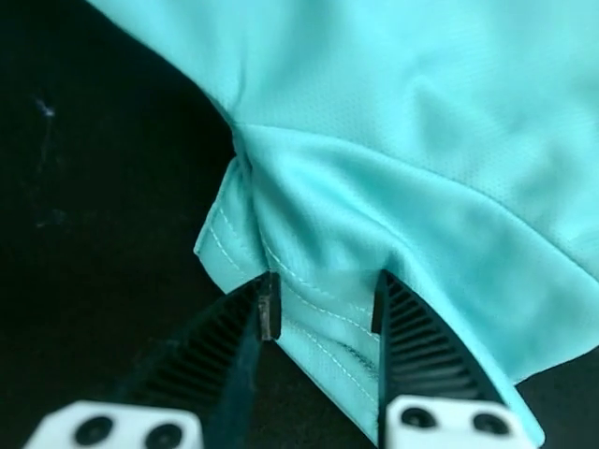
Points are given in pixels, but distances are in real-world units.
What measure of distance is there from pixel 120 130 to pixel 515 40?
0.415 feet

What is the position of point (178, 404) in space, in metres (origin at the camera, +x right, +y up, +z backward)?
(-0.023, -0.036, -0.083)

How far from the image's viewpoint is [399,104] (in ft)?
0.425

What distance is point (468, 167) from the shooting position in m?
0.134

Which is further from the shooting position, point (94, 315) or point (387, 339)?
point (94, 315)

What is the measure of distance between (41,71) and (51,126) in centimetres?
1.7

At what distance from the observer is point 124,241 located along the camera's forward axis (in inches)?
5.68

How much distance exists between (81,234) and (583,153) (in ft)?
0.538

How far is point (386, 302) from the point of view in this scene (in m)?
0.113

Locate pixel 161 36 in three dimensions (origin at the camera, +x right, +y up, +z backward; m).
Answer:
(-0.037, 0.051, -0.119)

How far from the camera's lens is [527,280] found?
5.52 inches

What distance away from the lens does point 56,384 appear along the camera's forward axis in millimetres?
151

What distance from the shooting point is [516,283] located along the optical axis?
14.1cm

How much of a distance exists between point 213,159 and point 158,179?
0.019m

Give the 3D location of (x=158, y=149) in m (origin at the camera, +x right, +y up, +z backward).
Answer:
(-0.045, 0.023, -0.139)

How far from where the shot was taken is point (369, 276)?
0.134 m

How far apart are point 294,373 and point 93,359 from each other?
0.071 m

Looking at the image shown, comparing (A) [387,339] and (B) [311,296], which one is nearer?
(A) [387,339]

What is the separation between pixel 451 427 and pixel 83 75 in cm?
13.9

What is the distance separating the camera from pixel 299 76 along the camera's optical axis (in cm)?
12.6
